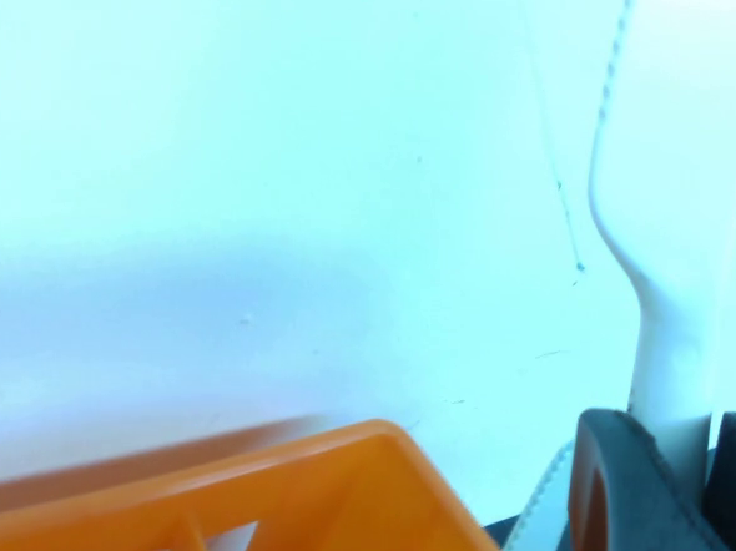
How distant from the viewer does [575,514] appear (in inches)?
4.44

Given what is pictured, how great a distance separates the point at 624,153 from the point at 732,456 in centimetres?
4.8

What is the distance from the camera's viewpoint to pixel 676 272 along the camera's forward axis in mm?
125

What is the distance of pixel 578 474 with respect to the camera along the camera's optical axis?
0.367 feet

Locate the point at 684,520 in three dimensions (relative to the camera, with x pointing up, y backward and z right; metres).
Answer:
(-0.026, -0.080, 0.033)

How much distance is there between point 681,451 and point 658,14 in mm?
70

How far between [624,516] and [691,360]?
5.5 centimetres

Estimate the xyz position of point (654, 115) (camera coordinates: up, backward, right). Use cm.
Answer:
(2.5, -11.9, 4.5)

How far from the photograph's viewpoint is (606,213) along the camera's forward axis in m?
0.122

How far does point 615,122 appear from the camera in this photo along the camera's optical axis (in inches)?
4.68

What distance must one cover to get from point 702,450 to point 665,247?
1.36 inches

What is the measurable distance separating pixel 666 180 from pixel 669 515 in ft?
0.196

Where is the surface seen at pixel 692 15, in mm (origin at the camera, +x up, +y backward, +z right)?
(40, -115, 49)

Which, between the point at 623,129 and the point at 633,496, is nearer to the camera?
the point at 633,496

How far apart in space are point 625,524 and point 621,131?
0.065 meters

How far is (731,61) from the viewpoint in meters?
0.117

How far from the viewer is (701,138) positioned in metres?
0.120

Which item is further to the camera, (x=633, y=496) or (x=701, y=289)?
(x=701, y=289)

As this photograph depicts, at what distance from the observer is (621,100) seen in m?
0.118

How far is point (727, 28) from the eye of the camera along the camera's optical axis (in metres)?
0.116
